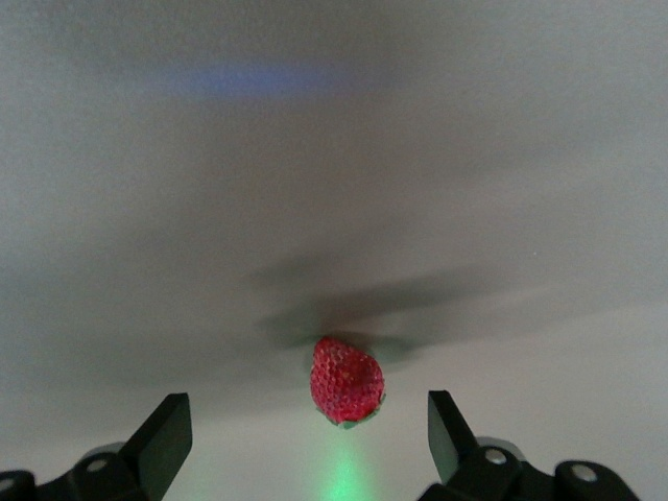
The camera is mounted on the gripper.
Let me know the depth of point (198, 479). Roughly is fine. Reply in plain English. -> 10 in, roughly.
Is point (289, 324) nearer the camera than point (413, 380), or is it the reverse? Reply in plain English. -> Point (289, 324) is closest.
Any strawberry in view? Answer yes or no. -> yes
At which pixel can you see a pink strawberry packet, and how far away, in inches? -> I can't find the pink strawberry packet in this picture.
